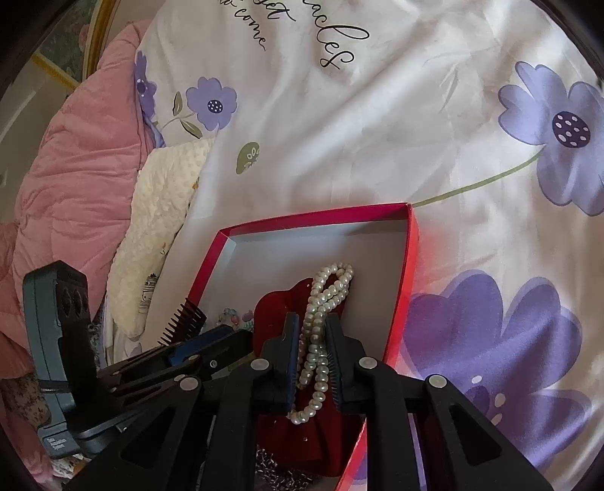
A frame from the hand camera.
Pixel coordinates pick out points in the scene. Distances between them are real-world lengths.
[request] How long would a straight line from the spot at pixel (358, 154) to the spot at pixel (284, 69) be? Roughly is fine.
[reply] 21 cm
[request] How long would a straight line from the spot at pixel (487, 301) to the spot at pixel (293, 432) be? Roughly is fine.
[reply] 12 cm
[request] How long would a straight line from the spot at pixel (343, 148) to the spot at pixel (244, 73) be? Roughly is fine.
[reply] 28 cm
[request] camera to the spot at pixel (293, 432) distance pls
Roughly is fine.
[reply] 10 cm
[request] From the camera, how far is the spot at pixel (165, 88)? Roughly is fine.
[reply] 35 cm
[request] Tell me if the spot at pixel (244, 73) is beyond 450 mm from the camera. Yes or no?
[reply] No
